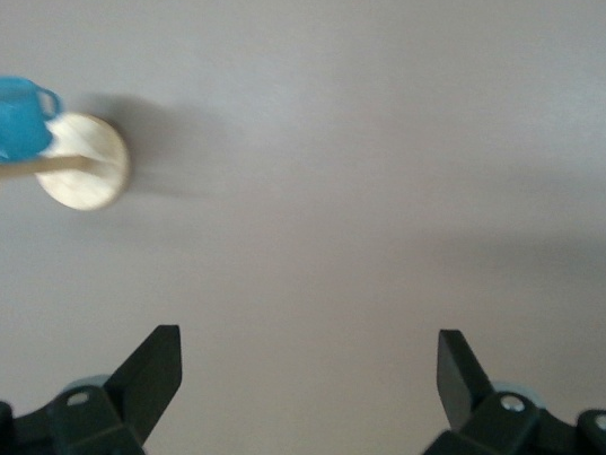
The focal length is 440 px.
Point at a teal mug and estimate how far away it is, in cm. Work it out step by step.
Pixel: (14, 110)
Edge pixels: (17, 77), (17, 160)
Size in the image = 160 - 77 = 83 px
Physical size ≈ 8.9 cm
Distance = focal length × physical size / size in the image = 440 × 8.9 / 83 = 47.2 cm
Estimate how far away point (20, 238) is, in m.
0.631
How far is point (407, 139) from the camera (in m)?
0.550
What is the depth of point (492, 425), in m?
0.102
